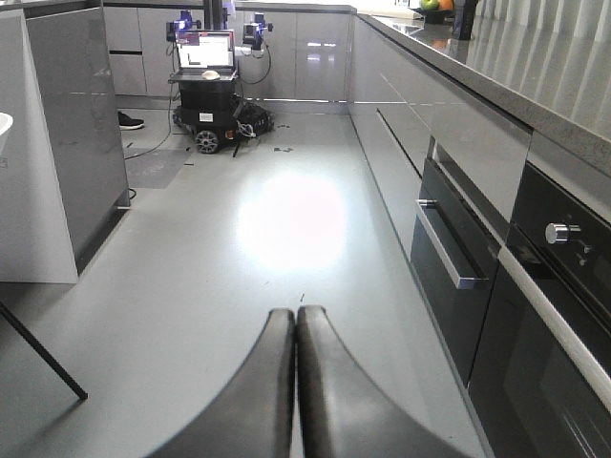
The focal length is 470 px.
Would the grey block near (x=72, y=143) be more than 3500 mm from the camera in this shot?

No

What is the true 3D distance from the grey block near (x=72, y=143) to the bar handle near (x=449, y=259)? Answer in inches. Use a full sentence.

Measured in 3D, the distance from the grey block near (x=72, y=143) to the bar handle near (x=449, y=259) is 50.8 in.

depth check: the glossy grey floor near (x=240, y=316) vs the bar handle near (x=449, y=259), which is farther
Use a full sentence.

Checking the glossy grey floor near (x=240, y=316) against the bar handle near (x=449, y=259), the farther from the camera turns out to be the glossy grey floor.

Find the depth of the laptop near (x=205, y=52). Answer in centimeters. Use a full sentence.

The laptop near (x=205, y=52) has a depth from the camera of 289.2 cm.

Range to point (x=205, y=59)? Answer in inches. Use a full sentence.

The z-distance from the camera to point (x=205, y=59) is 114.8 in.

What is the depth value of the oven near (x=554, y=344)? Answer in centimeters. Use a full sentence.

The camera is separated from the oven near (x=554, y=344) by 74.9 cm.

